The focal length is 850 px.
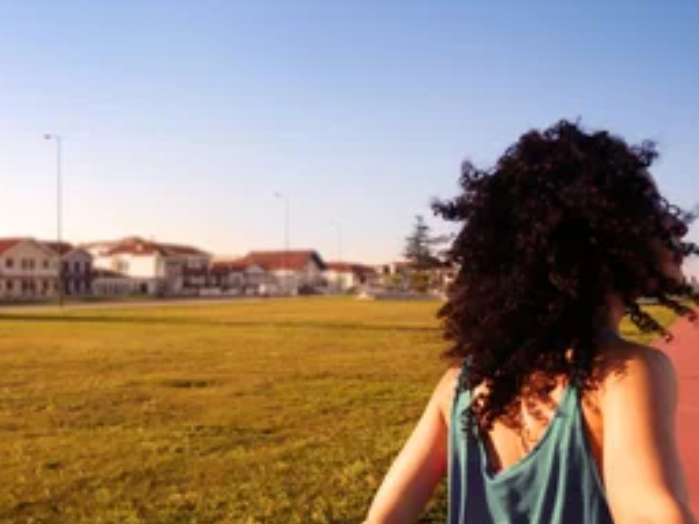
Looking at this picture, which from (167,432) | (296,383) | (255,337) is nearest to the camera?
(167,432)

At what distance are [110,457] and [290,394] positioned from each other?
5.45m

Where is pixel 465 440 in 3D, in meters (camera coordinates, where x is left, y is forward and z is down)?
(-0.21, 1.55, 0.33)

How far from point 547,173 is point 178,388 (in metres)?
13.8

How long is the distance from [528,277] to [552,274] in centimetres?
5

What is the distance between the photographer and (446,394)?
5.47 feet

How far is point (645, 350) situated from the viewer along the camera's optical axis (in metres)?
1.32

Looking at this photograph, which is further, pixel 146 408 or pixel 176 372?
pixel 176 372

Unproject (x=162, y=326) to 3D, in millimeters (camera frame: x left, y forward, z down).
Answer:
(7624, 34218, 2660)

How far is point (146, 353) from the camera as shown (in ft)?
70.8

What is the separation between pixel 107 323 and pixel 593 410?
3662cm

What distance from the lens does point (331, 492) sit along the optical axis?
7.35 meters

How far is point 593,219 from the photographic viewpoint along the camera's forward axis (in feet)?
4.68

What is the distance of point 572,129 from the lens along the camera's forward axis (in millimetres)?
1562

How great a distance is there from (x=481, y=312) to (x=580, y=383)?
9.2 inches

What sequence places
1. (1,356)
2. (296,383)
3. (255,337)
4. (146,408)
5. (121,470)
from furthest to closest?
1. (255,337)
2. (1,356)
3. (296,383)
4. (146,408)
5. (121,470)

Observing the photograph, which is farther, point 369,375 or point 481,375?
point 369,375

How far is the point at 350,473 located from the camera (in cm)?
805

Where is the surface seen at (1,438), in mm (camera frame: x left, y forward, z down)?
(4237, 9990, 2144)

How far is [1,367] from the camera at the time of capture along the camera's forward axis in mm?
17917

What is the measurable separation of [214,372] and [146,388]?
2944 mm

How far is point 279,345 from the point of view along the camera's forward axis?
24917 mm
